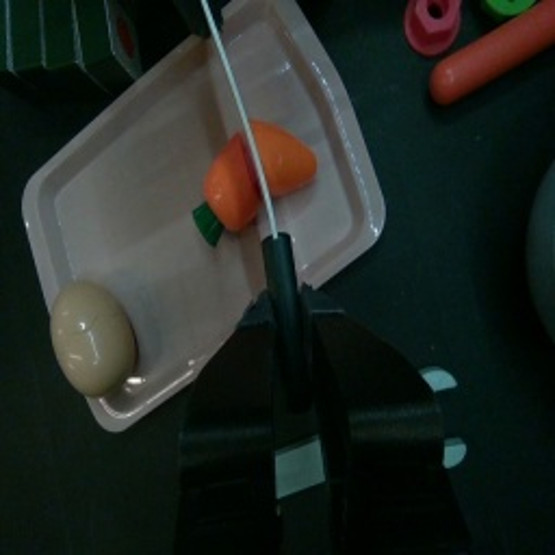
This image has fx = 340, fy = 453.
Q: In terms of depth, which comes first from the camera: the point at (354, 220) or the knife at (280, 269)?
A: That's the knife at (280, 269).
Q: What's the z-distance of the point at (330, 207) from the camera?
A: Approximately 21.5 centimeters.
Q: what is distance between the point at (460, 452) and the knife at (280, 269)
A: Just about 15.0 centimeters.
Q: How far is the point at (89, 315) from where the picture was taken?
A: Close to 20.2 centimeters.
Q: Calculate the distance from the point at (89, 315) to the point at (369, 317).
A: Just about 17.0 centimeters.
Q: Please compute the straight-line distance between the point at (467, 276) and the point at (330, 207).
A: My estimate is 8.9 centimeters.
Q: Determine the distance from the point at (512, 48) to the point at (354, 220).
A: 11.3 centimeters or so.
